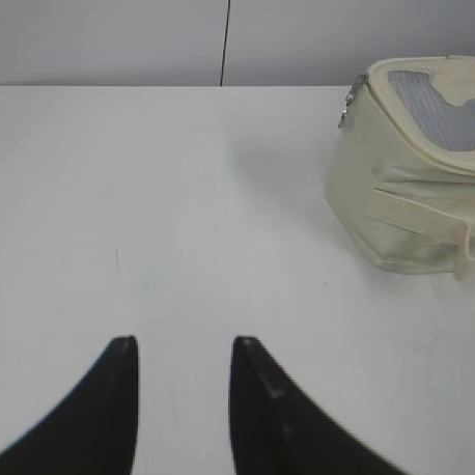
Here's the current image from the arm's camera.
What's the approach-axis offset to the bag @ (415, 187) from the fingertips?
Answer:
That'd be 8.4 inches.
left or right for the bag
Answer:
I'd say right.
